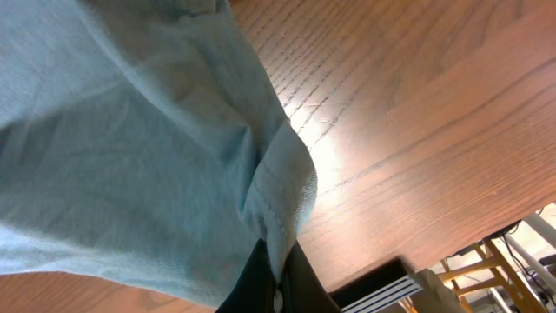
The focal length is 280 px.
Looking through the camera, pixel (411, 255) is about 13.2 inches away.
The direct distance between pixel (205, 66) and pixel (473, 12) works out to 6.2 inches.
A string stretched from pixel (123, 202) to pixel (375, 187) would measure 7.6 inches.
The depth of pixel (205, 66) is 5.6 inches.
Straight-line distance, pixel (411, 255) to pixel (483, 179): 4.8 inches.
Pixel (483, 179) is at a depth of 10.5 inches.
